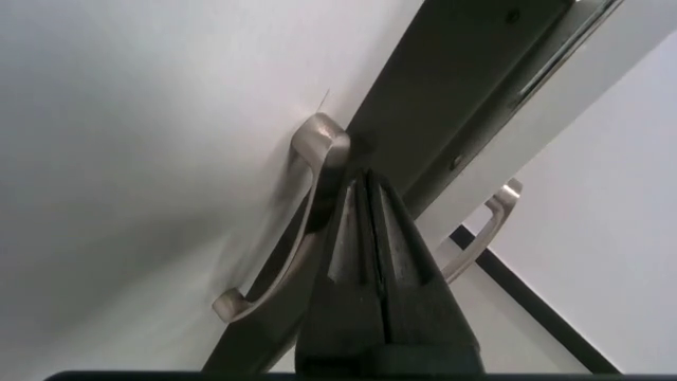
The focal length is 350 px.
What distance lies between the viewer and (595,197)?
93.2 cm

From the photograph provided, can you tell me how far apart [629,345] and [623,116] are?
0.627 m

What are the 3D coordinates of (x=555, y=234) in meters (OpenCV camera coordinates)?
(0.650, 0.119, 1.013)

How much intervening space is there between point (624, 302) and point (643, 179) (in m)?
0.352

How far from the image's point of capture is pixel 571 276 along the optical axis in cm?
101.5

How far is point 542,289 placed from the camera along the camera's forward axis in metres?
1.075

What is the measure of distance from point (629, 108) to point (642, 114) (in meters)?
0.030

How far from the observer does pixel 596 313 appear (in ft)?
3.288

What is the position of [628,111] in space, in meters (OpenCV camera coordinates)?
(0.725, -0.204, 0.844)

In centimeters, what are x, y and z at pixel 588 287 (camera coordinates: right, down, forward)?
(73.8, 27.2, 99.6)

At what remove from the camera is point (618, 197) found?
2.958ft

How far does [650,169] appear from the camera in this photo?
0.850m

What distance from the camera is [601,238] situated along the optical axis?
947 millimetres

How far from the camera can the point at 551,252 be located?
103.1 centimetres

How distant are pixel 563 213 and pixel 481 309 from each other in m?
0.381

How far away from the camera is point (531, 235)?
3.452 ft
